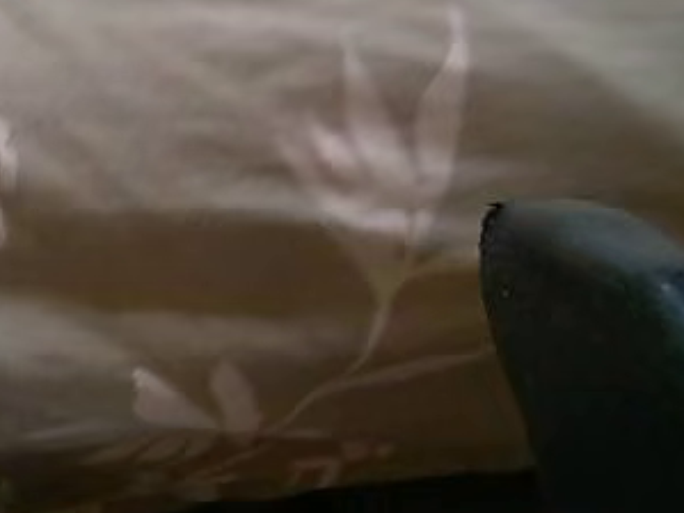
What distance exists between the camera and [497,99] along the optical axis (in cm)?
20.7

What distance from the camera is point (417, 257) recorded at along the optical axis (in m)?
0.21

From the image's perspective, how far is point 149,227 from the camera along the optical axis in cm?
19.1

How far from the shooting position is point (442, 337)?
0.23 meters

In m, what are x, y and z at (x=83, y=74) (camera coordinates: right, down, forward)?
(-0.055, -0.038, 0.186)

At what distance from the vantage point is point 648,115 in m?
0.21

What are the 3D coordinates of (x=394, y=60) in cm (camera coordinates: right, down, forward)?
(1.1, -4.3, 20.2)

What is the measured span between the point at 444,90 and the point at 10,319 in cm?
10.6

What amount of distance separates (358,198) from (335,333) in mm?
33

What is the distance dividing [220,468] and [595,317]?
16.3cm

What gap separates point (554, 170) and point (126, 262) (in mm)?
96

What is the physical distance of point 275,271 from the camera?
0.20m

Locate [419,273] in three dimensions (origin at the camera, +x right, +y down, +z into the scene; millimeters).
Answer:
(16, 3, 213)

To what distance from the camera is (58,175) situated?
18.4 centimetres

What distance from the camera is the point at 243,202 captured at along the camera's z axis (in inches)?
7.68

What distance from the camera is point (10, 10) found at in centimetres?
18.6

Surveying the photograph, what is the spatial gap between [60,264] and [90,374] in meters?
0.03

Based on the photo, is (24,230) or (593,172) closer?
(24,230)

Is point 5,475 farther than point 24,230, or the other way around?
point 5,475

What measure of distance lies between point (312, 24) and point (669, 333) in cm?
14.0
